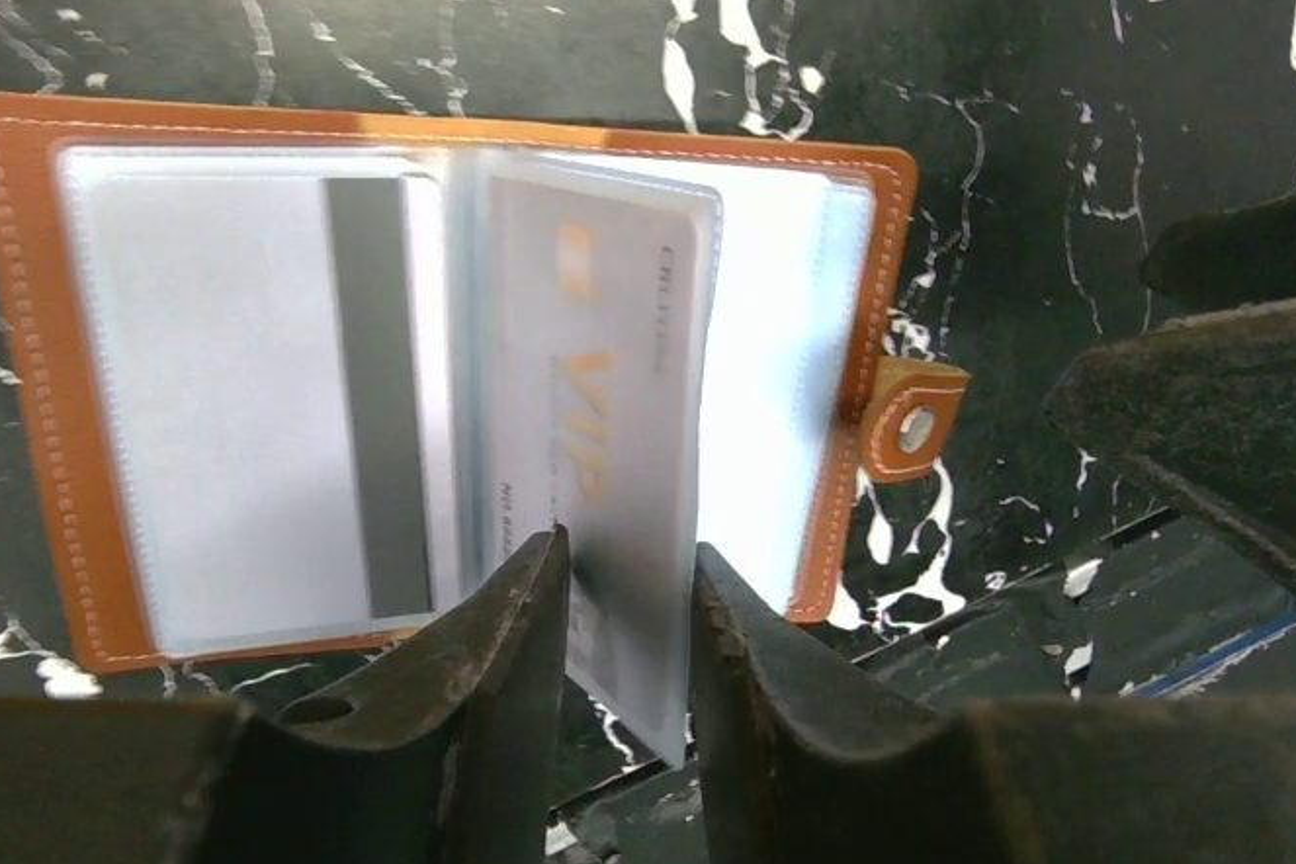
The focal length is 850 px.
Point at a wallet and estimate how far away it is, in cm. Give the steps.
Location: (272, 262)
Opposite edges: (22, 384), (888, 323)
Size in pixels = √((888 - 22)² + (384 - 323)²) = 868 px
Real size ≈ 15.8 cm
Depth = focal length × real size / size in pixels = 850 × 15.8 / 868 = 15.5 cm
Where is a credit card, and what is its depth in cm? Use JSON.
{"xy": [604, 233], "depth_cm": 12.3}
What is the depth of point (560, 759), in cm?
21.4
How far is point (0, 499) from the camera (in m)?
0.152
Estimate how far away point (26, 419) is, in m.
0.144
